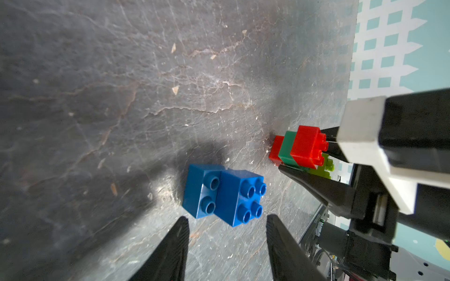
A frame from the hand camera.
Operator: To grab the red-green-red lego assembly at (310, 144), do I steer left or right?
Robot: right
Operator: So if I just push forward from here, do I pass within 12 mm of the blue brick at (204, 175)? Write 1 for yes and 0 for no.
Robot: 0
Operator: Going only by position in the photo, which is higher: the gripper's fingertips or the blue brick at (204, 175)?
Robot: the blue brick at (204, 175)
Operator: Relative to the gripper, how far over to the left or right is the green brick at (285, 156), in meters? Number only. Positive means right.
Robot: 0.067
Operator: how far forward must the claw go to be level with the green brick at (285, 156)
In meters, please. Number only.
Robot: 0.088
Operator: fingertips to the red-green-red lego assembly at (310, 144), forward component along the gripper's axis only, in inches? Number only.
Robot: 3.0
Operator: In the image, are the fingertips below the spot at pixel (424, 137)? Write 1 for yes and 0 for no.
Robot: 1
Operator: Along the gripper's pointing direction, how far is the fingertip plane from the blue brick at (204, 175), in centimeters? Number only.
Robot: 2.4
